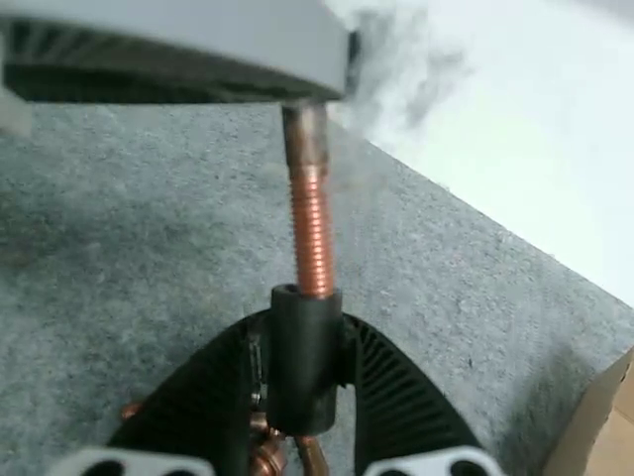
Sanity check: how long is the copper bolt @ (304, 121) really? Measure in inches. Answer in a sentence.
It's about 1.8 in long.
What's the depth to the cardboard box? Measure in inches. Tell me briefly.
10.3 in, roughly.
How far from the camera would you say the copper bolt @ (304, 121) is? Measure in inches. Answer in a sentence.
It's roughly 4.0 in from the lens.
